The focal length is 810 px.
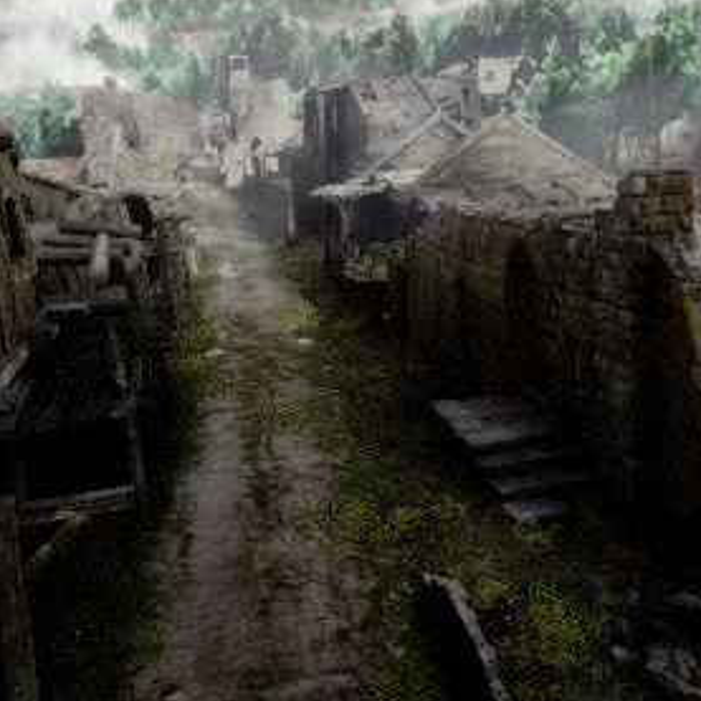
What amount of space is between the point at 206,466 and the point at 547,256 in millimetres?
9409

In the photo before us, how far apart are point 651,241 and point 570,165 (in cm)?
2120

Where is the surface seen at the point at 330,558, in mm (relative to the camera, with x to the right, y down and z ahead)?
(-425, 3723, 15975)

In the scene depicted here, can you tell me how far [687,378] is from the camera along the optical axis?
579 inches

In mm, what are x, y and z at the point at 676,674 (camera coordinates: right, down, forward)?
(4650, 4500, 12787)

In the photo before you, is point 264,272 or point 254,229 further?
point 254,229

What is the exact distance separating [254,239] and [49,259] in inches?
1596

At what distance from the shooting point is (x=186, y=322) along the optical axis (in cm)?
3516

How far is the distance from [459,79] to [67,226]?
3935 centimetres

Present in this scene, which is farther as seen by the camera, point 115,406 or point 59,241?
point 59,241

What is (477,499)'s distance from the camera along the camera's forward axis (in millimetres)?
18138

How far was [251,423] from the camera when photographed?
22392mm

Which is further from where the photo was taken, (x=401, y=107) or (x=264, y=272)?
(x=401, y=107)

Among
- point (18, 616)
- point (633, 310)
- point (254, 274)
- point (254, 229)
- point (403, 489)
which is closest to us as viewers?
point (18, 616)

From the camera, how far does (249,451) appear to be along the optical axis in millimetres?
20584

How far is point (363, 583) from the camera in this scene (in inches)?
599

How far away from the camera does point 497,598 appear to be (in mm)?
15005

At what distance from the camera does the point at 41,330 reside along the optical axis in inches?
442

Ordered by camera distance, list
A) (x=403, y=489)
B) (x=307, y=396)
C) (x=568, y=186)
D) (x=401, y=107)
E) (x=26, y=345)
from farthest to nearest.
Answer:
(x=401, y=107), (x=568, y=186), (x=307, y=396), (x=403, y=489), (x=26, y=345)

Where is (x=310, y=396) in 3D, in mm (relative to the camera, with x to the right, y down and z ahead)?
(-1240, 1161, 24165)

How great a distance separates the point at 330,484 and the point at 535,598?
5.37 meters

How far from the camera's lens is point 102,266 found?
1752 cm

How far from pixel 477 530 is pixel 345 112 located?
4381 cm
